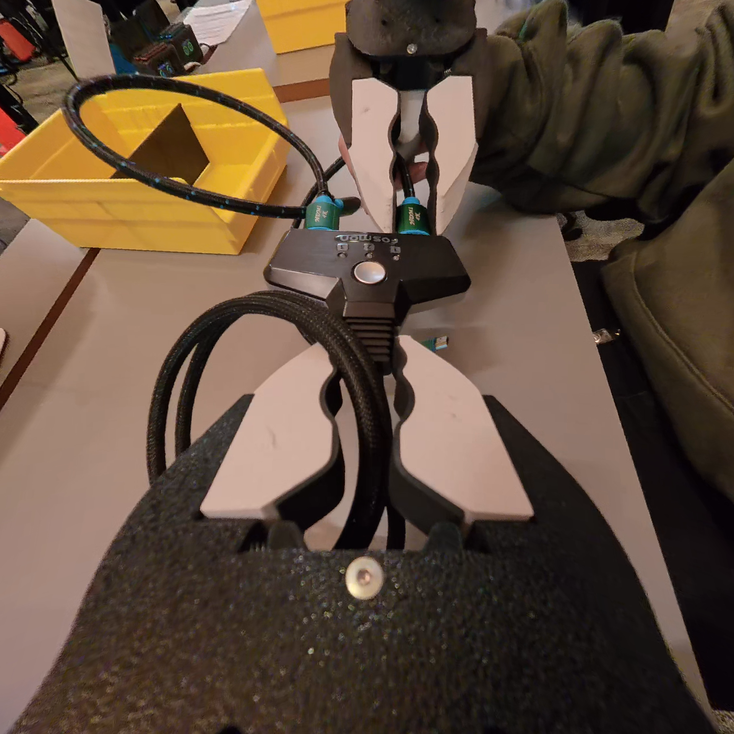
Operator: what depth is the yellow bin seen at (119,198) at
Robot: 32.3 cm.
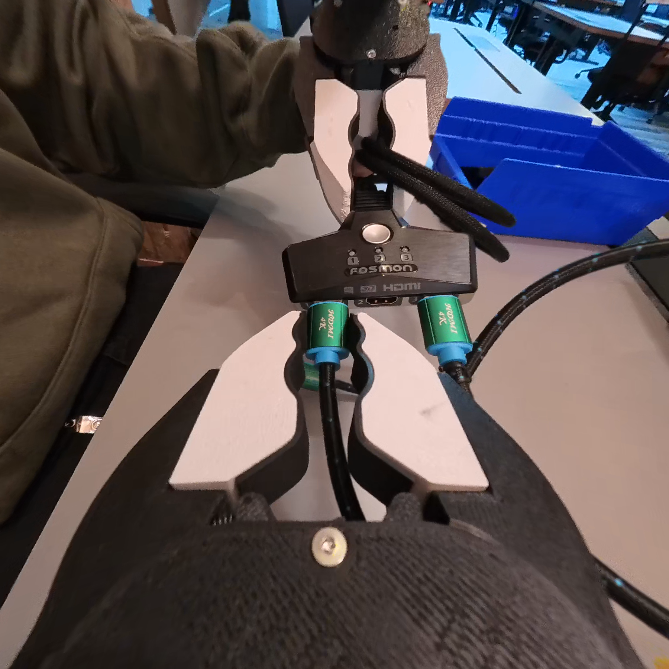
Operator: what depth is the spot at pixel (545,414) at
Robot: 27.4 cm.
